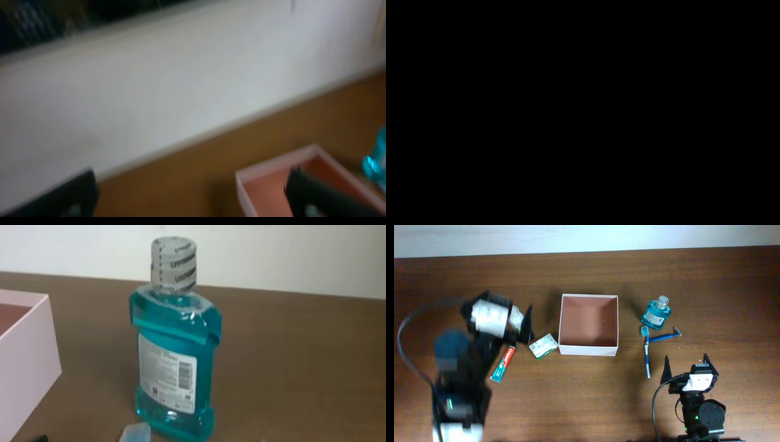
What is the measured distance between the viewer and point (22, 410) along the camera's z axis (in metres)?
0.335

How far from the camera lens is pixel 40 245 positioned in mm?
613

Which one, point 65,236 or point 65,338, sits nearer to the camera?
point 65,338

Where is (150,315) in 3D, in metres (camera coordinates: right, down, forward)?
(-0.031, -0.013, 0.266)

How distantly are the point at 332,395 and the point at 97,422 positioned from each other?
248 millimetres

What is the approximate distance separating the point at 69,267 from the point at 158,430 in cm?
40.6

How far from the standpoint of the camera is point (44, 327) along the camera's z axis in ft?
1.169

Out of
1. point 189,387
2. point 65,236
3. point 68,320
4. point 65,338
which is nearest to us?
point 189,387

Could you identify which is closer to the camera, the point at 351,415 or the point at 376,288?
the point at 351,415

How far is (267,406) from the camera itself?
0.367m

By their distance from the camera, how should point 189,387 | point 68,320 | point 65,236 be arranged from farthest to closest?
1. point 65,236
2. point 68,320
3. point 189,387

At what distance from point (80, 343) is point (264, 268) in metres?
0.327

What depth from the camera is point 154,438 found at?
326 mm

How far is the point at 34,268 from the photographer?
635mm

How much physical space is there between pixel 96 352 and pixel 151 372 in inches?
6.49

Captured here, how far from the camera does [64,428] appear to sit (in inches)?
13.22

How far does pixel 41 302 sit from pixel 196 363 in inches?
6.70

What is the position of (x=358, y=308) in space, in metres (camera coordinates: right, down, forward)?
(0.282, -0.043, 0.585)

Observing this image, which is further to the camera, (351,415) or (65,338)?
(65,338)

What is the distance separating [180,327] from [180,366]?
0.111 ft

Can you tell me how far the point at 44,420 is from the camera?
344 millimetres

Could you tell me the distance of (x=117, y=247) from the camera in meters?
0.606

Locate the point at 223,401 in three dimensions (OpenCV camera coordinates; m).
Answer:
(0.033, 0.071, 0.372)
